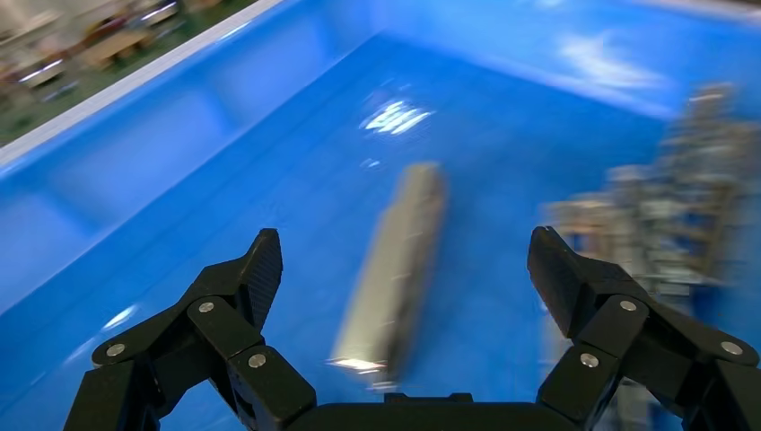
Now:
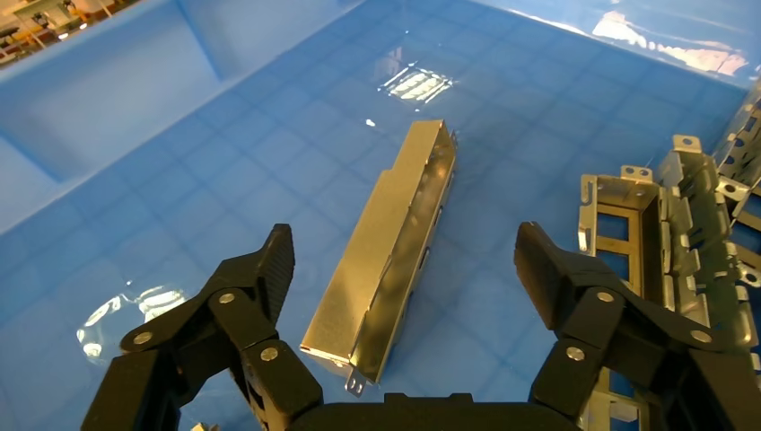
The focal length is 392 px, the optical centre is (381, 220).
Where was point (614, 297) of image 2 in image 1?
on the gripper
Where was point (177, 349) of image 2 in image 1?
on the gripper
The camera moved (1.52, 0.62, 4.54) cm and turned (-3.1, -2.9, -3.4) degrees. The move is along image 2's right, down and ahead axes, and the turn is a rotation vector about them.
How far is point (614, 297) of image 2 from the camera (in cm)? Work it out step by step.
Match in image 1: it moves with the camera, so can't triangulate
Estimated depth ~ 10.7 cm
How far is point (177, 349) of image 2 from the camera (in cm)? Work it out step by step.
Match in image 1: it moves with the camera, so can't triangulate
Estimated depth ~ 9.9 cm
